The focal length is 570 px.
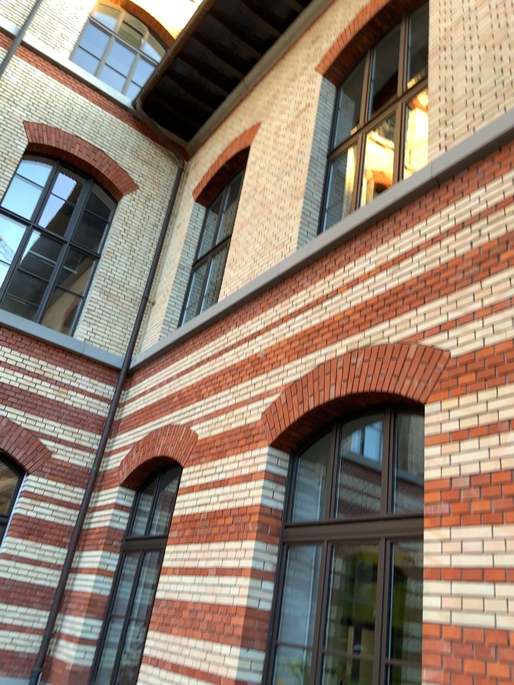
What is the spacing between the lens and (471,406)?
342 cm

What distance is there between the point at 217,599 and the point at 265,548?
1.95 feet

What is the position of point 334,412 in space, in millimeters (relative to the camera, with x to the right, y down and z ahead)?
(637, 621, 4605)

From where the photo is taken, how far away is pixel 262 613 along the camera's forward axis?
443 cm

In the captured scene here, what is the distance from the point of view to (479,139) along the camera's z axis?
4.20 metres

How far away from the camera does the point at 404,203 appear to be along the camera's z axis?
15.8ft

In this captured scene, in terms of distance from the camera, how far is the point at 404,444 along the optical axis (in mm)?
4137

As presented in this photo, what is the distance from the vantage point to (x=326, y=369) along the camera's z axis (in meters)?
4.80

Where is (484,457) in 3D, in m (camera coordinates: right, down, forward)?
(1.28, 0.69, 3.19)

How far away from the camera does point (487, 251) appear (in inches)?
149

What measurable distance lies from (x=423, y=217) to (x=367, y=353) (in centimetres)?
118

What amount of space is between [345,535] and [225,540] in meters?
1.25

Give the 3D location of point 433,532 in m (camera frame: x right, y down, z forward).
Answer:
(1.02, 1.13, 3.26)

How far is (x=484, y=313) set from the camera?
11.9ft

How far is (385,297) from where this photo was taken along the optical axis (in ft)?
14.9

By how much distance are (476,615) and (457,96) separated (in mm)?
3779
